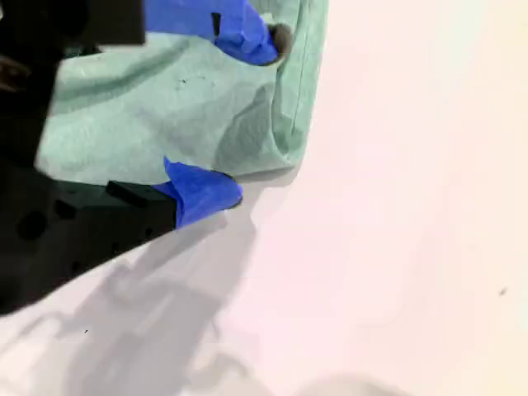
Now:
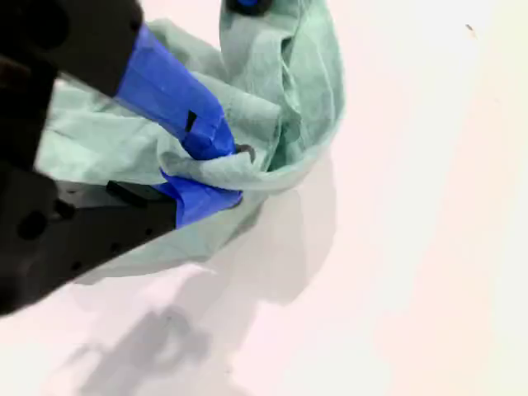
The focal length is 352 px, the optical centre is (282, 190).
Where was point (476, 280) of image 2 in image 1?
[465, 291]
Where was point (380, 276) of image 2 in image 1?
[352, 290]
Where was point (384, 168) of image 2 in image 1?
[354, 162]
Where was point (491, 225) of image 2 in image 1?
[480, 224]
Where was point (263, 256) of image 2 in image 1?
[217, 270]
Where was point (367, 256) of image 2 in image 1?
[336, 265]
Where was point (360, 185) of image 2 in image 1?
[328, 182]
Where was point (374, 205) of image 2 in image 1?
[344, 204]
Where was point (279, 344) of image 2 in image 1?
[232, 377]
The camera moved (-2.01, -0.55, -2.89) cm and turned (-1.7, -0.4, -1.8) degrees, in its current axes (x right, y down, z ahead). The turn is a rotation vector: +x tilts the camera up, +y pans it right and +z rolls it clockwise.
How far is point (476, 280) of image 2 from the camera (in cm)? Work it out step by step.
Same point in image 1: (465, 291)
Lens distortion: too large to triangulate
Depth by eye ~ 16.5 cm
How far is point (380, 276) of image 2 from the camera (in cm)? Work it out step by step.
Same point in image 1: (352, 290)
Lens distortion: too large to triangulate
Depth by eye ~ 17.6 cm
